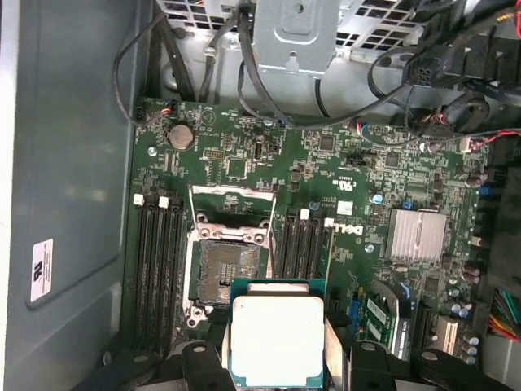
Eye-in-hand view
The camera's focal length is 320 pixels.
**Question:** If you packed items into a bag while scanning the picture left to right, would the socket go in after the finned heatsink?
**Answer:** no

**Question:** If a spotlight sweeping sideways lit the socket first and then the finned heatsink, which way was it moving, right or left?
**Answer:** right

